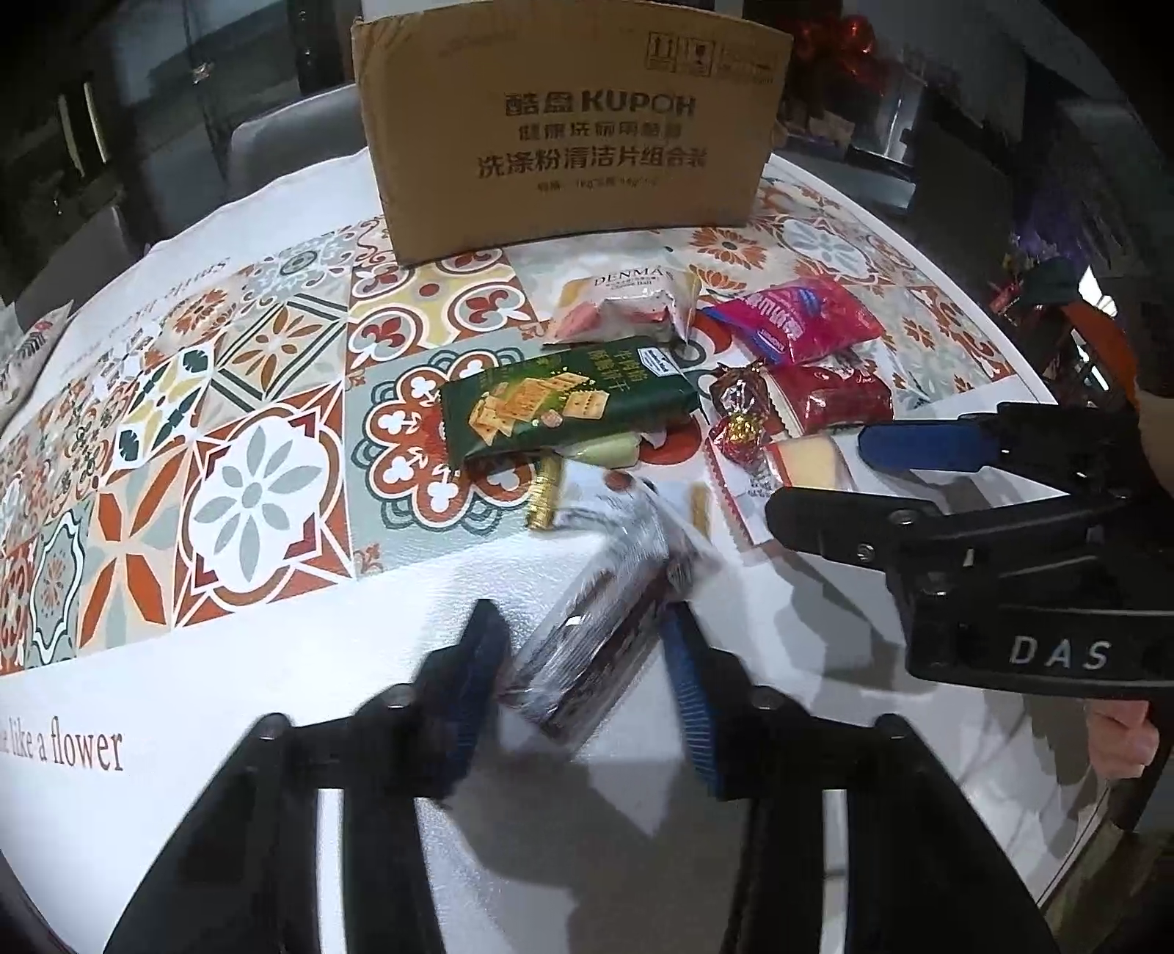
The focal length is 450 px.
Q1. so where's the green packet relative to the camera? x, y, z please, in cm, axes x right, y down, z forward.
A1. (-0.3, -3.3, 14.2)

